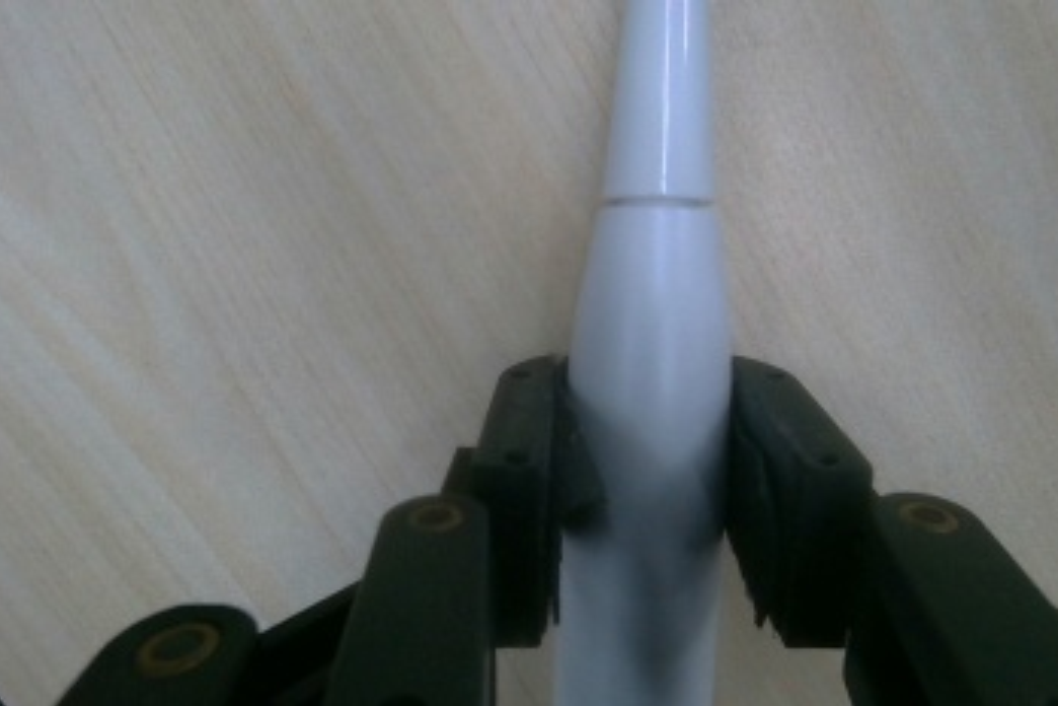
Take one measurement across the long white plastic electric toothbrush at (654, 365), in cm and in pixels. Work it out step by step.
Actual size ≈ 2.1 cm
Edges: (569, 362), (730, 369)
Apparent size = √((730 - 569)² + (369 - 362)²) = 161 px
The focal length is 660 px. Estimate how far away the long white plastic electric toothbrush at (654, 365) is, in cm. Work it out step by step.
Depth = focal length · actual size / apparent size = 660 · 2.1 / 161 = 8.6 cm
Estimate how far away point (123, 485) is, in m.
0.121
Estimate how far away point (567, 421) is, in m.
0.089
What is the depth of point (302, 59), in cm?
10.6
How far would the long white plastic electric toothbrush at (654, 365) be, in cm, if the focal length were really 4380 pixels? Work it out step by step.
Depth = focal length · actual size / apparent size = 4380 · 2.1 / 161 = 57.1 cm
